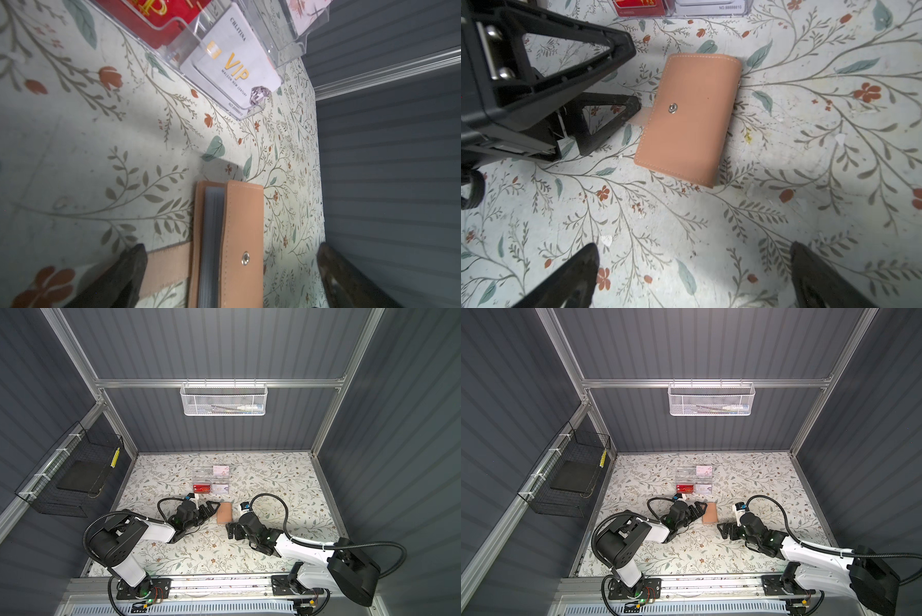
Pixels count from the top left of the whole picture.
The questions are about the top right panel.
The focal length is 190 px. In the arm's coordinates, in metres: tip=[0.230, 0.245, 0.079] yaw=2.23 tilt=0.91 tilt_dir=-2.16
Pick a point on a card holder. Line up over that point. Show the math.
Card holder: at (689, 118)
Going straight down, the gripper lands at: (725, 244)
Error right in the picture ≈ -0.017 m
Error up in the picture ≈ 0.089 m
Picture right, in the arm's axes = (cos(yaw), sin(yaw)) = (cos(2.23), sin(2.23)) = (-0.612, 0.790)
Picture up, in the arm's axes = (-sin(yaw), cos(yaw)) = (-0.790, -0.612)
Move = error right * picture right + error up * picture up = -0.017 * (-0.612, 0.790) + 0.089 * (-0.790, -0.612) = (-0.060, -0.068) m
Target = tip + move = (0.230, 0.245) + (-0.060, -0.068) = (0.170, 0.177) m
Length of the move = sqrt((-0.060)^2 + (-0.068)^2) = 0.091 m
Lined up to begin with (within 0.02 m)? 0.091 >= 0.02, so no
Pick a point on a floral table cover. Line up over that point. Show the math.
Floral table cover: at (849, 154)
Going straight down, the gripper lands at: (725, 244)
Error right in the picture ≈ 0.095 m
Error up in the picture ≈ 0.056 m
Picture right, in the arm's axes = (cos(yaw), sin(yaw)) = (cos(2.23), sin(2.23)) = (-0.612, 0.790)
Picture up, in the arm's axes = (-sin(yaw), cos(yaw)) = (-0.790, -0.612)
Move = error right * picture right + error up * picture up = 0.095 * (-0.612, 0.790) + 0.056 * (-0.790, -0.612) = (-0.102, 0.041) m
Target = tip + move = (0.230, 0.245) + (-0.102, 0.041) = (0.128, 0.286) m
Length of the move = sqrt((-0.102)^2 + 0.041^2) = 0.110 m
Lined up to begin with (within 0.02 m)? 0.110 >= 0.02, so no
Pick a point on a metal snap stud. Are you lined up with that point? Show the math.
Metal snap stud: at (672, 108)
Going straight down, the gripper lands at: (725, 244)
Error right in the picture ≈ -0.031 m
Error up in the picture ≈ 0.100 m
Picture right, in the arm's axes = (cos(yaw), sin(yaw)) = (cos(2.23), sin(2.23)) = (-0.612, 0.790)
Picture up, in the arm's axes = (-sin(yaw), cos(yaw)) = (-0.790, -0.612)
Move = error right * picture right + error up * picture up = -0.031 * (-0.612, 0.790) + 0.100 * (-0.790, -0.612) = (-0.060, -0.086) m
Target = tip + move = (0.230, 0.245) + (-0.060, -0.086) = (0.170, 0.159) m
Length of the move = sqrt((-0.060)^2 + (-0.086)^2) = 0.105 m
Lined up (within 0.02 m)? 0.105 >= 0.02, so no
